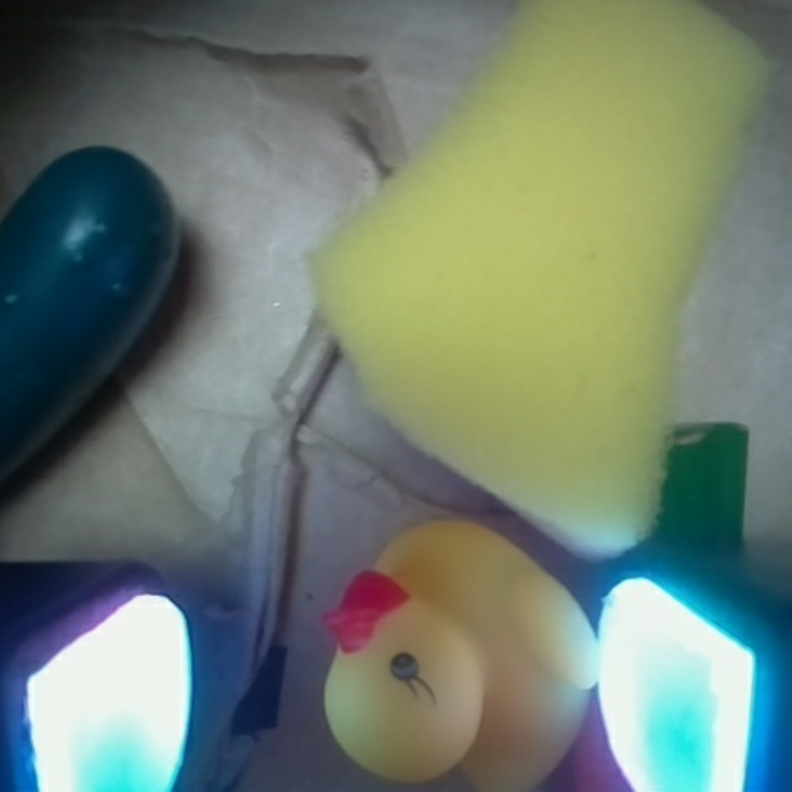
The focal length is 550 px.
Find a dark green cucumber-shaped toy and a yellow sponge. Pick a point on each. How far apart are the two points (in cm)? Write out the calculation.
Dark green cucumber-shaped toy: pixel (63, 287), depth ≈ 6.5 cm
Yellow sponge: pixel (502, 292), depth ≈ 7.8 cm
Difference in the image plane ≈ 5.6 cm
Depth difference = 7.8 - 6.5 = 1.3 cm
Total distance = √(difference in the image plane² + depth difference²) = √(5.6² + 1.3²) = 5.7 cm
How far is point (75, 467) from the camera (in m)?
0.085
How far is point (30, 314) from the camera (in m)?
0.064
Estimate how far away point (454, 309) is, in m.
0.078
